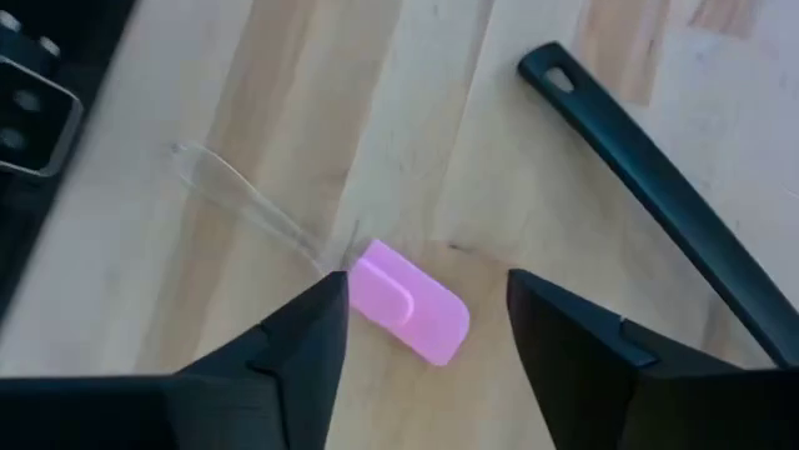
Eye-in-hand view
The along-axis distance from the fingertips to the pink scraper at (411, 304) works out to 6.3 centimetres.
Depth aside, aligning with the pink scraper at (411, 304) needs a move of 0.5 centimetres to the left and 4.3 centimetres down.
